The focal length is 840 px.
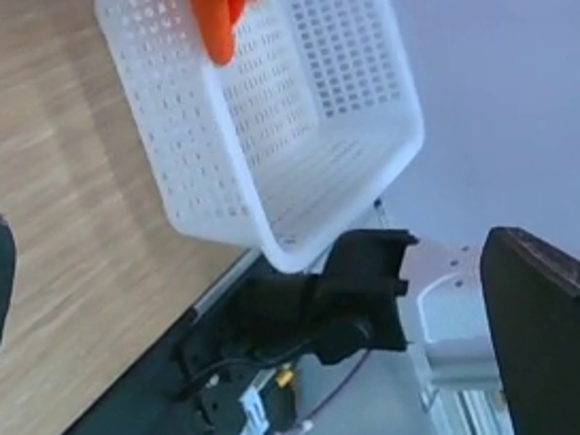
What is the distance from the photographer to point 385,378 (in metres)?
0.885

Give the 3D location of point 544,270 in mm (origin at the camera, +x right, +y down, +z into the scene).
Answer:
(35, 7, 118)

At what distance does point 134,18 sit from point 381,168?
0.901 feet

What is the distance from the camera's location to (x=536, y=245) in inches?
5.02

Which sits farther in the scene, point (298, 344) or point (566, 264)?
point (298, 344)

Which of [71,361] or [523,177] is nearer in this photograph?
[71,361]

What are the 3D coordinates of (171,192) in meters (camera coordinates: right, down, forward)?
(-0.087, -0.019, 0.609)

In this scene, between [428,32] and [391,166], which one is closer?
[391,166]

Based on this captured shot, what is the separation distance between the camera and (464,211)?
2.982ft

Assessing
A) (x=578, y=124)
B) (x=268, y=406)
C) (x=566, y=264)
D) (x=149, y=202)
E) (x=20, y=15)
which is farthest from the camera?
(x=578, y=124)

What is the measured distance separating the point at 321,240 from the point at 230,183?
0.339 feet

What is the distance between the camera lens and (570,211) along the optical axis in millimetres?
857

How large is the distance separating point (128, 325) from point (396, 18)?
442 millimetres

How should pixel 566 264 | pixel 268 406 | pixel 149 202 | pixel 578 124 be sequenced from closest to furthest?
pixel 566 264 → pixel 149 202 → pixel 268 406 → pixel 578 124

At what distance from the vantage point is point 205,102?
1.771 feet

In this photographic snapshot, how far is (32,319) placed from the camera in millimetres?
508

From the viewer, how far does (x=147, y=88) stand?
0.580 meters

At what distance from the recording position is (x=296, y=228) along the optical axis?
2.088ft

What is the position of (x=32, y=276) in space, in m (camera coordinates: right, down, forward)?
(-0.157, 0.035, 0.512)

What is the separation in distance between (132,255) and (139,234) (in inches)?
0.69

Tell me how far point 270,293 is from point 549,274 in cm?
54.8

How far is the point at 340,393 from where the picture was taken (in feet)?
2.645

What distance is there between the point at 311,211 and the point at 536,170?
0.992 feet
